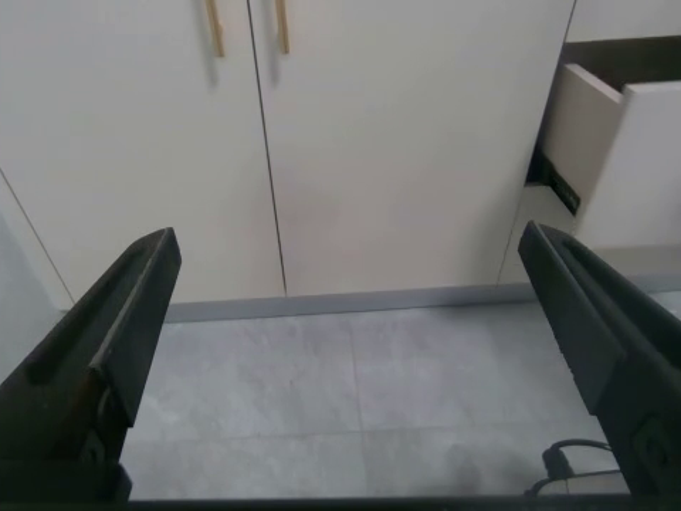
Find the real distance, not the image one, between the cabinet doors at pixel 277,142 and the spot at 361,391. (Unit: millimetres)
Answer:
Around 477 millimetres.
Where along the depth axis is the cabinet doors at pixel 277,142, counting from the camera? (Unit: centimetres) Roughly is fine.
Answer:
Its depth is about 68 centimetres.
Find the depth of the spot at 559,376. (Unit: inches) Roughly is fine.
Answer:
I'd say 35 inches.
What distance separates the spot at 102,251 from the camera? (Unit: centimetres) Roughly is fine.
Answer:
I'd estimate 77 centimetres.
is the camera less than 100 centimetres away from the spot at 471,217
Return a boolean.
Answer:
true
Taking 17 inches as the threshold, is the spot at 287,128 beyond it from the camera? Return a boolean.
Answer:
true
